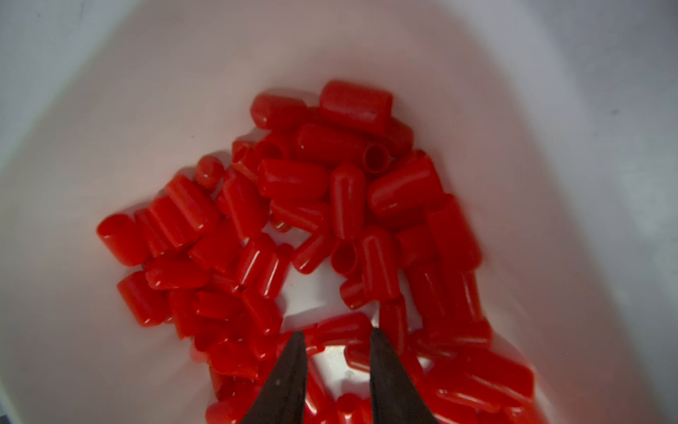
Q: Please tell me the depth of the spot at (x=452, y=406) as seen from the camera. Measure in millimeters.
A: 92 millimeters
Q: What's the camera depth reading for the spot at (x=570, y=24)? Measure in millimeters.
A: 77 millimeters
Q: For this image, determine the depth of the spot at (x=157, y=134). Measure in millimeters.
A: 77 millimeters
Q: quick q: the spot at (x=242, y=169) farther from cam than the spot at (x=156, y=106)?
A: Yes
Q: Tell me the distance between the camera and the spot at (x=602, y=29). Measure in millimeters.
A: 75 millimeters
